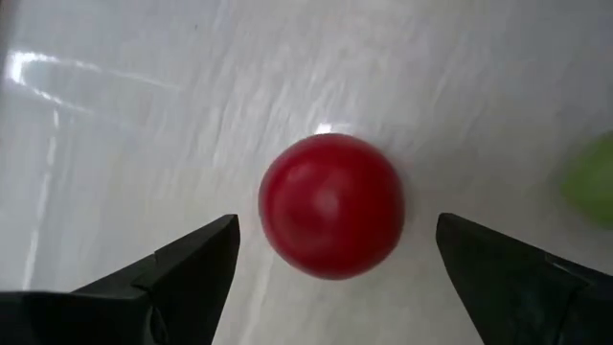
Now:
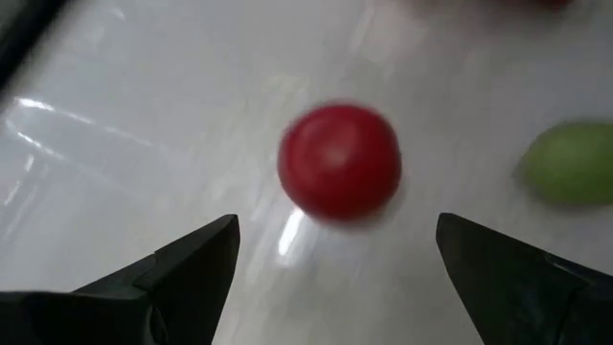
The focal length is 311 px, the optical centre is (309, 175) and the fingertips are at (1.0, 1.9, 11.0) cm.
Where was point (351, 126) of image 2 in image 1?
[339, 170]
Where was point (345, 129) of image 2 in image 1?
[331, 174]
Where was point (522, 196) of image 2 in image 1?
[556, 208]
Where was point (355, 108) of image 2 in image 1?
[343, 146]
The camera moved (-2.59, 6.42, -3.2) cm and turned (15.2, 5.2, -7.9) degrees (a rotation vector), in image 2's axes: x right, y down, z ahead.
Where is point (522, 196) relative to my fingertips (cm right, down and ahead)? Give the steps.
Match in image 1: (556, 208)
Lens distortion: small
Corrected for the turn = (556, 208) rotated by (-15.2, -5.2, 7.9) degrees = (517, 324)
Parallax in y = 324 - 196 = 128 px
Pixels from centre = 324 - 175 = 149 px
Depth = (focal length * move down - pixels from centre * move ahead) / parallax = (311 * 6.42 - 149 * (-3.2)) / 128 = (1996.62 - (-476.8)) / 128 = 2473.42 / 128 = 19.3 cm
Right of the camera = (x - centre x) * depth / focal length = (522 - 309) * 19.3 / 311 = 13.2 cm
Down from the camera = (y - centre y) * depth / focal length = (196 - 175) * 19.3 / 311 = 1.3 cm
Offset = (right, down, depth) - fingertips = (13.2, 1.3, 19.3) - (1.0, 1.9, 11.0) = (12.2, -0.6, 8.3) cm
Between the fingers? no
